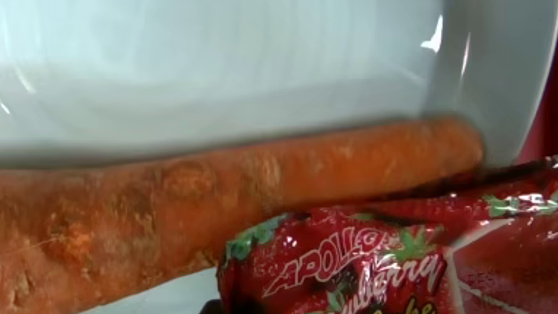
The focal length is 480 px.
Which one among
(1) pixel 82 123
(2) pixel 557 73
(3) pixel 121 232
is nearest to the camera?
(3) pixel 121 232

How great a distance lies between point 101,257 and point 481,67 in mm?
100

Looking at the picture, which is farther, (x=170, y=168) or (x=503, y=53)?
(x=503, y=53)

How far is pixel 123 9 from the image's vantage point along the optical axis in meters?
0.108

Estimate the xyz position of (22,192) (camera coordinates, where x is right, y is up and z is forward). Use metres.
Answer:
(-0.050, -0.007, 0.088)

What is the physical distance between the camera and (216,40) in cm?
11.4

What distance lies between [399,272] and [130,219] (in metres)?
0.058

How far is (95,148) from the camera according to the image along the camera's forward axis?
114mm

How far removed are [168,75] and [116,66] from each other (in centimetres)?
1.3

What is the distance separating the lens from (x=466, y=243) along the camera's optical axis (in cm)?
10.6

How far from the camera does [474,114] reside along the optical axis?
0.123 m

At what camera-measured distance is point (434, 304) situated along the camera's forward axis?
10.8 cm

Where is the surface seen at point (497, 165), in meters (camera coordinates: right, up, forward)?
(0.052, -0.002, 0.119)

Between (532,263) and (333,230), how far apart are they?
1.88 inches

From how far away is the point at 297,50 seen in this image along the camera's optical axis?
0.119 m

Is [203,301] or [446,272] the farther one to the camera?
[203,301]

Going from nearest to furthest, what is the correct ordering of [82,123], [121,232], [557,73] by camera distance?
[121,232] < [82,123] < [557,73]

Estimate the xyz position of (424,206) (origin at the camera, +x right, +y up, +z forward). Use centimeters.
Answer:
(3.1, -1.1, 10.4)

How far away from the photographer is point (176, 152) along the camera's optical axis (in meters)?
0.119

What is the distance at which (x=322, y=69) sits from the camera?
0.399 ft

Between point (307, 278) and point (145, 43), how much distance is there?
6.5 centimetres

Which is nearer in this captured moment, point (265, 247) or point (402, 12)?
point (265, 247)

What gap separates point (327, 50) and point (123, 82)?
0.051 m
